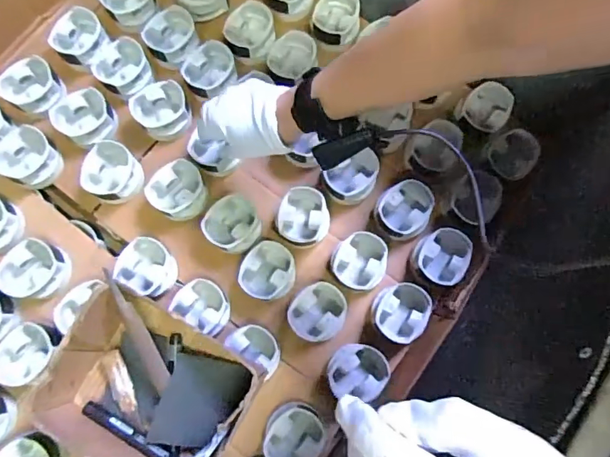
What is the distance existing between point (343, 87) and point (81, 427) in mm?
455

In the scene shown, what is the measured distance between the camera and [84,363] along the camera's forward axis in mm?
548

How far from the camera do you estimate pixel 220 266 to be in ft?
2.242

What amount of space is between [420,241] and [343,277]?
4.51 inches

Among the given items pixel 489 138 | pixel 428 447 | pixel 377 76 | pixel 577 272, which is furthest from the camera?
pixel 489 138

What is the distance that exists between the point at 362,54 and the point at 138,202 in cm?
40.3

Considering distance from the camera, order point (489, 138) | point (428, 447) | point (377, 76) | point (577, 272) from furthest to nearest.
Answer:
point (489, 138) > point (577, 272) > point (377, 76) > point (428, 447)

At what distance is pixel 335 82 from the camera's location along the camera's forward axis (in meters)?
0.422

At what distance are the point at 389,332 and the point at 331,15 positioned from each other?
0.472m

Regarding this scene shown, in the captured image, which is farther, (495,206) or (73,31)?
(73,31)

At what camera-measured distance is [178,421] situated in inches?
21.16

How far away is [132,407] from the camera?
1.816 ft

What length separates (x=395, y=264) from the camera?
67.5cm

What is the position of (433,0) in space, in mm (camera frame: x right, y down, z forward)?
(97, -171, 354)

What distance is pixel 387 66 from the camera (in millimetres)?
396

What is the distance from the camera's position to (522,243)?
2.009 feet

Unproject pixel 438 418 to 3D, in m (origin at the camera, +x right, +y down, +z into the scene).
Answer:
(0.065, 0.093, 0.228)

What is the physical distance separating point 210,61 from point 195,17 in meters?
0.085

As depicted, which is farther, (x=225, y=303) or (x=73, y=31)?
(x=73, y=31)

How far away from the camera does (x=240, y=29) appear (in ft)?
2.296

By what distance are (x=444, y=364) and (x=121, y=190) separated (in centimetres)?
48.7

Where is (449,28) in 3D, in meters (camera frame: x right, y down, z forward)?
(0.109, -0.151, 0.355)
